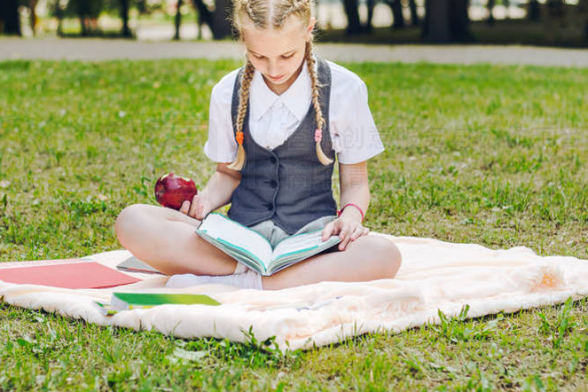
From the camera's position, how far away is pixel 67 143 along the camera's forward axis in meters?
6.69

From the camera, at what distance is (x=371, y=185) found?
564 centimetres

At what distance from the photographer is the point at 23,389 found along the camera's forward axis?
9.11 ft

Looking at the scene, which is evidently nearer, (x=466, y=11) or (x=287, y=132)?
(x=287, y=132)

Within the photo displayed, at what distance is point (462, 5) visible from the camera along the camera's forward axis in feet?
79.8

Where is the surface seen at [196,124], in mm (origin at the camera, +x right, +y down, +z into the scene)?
(-828, -606, 7548)

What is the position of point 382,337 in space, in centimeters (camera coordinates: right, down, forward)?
(32, 50, 322)

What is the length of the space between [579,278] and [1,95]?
6.72 m

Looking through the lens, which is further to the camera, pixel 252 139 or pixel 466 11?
pixel 466 11

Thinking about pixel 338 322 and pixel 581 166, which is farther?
pixel 581 166

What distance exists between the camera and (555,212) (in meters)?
4.96

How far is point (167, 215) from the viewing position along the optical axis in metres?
3.75

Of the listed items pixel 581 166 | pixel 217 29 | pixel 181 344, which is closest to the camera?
pixel 181 344

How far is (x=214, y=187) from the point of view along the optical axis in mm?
3968

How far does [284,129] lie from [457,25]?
823 inches

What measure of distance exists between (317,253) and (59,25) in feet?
135

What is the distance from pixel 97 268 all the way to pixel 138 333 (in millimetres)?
841

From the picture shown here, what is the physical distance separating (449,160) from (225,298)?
3269 millimetres

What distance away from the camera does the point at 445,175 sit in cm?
593

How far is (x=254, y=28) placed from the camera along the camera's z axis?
342cm

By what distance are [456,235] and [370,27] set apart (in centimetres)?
2720

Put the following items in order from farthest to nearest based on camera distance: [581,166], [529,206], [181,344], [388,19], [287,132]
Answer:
[388,19] → [581,166] → [529,206] → [287,132] → [181,344]

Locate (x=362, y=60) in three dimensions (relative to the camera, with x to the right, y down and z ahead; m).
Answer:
(1.10, -2.18, 14.33)
